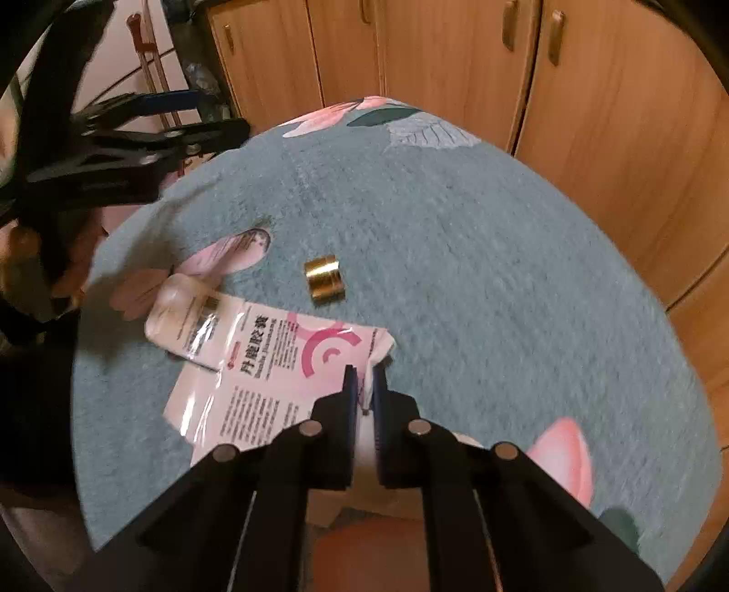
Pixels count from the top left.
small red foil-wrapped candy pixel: not in frame
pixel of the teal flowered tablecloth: x=455, y=227
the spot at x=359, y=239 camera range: 6.8 inches
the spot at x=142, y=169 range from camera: 2.9 inches
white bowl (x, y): not in this picture
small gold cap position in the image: x=325, y=279
